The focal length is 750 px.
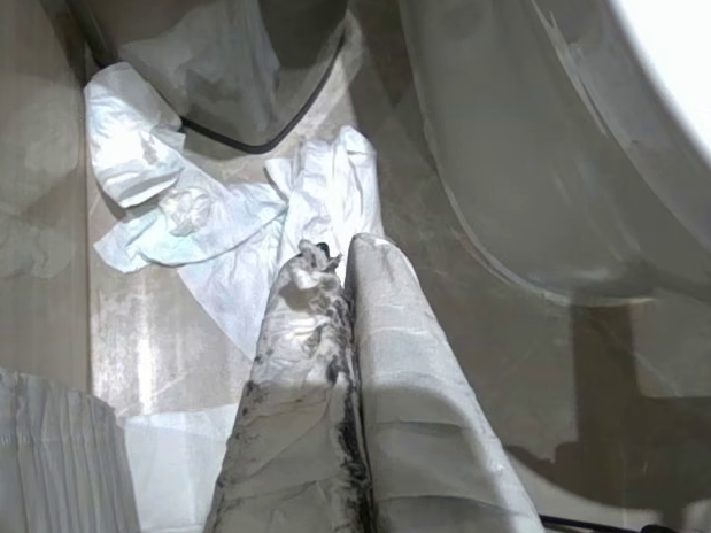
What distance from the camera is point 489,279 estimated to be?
2.308 feet

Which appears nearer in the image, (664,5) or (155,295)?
(664,5)

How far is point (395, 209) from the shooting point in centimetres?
70.7

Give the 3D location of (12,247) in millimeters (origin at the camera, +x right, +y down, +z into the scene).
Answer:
(-233, -13, 478)

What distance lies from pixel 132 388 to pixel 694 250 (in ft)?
1.499

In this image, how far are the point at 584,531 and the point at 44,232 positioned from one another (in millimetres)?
514

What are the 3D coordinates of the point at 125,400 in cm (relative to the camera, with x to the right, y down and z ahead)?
(-19.2, 11.1, 59.4)

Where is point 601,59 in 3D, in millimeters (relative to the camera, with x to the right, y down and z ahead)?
(79, -67, 257)

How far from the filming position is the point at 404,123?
2.397 ft

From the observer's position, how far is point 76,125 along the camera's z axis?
0.619 meters

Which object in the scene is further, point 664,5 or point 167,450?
point 167,450

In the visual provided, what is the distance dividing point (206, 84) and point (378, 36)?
0.788 feet

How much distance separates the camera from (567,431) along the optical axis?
2.229ft

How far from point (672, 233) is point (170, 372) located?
1.388ft

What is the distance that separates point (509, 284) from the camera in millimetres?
704

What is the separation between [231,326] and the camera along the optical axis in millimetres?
614

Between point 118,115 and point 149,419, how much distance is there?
0.812 feet

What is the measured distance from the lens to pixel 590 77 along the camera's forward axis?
0.265m

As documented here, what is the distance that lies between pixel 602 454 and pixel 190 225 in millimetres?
414

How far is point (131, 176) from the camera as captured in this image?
0.588 metres
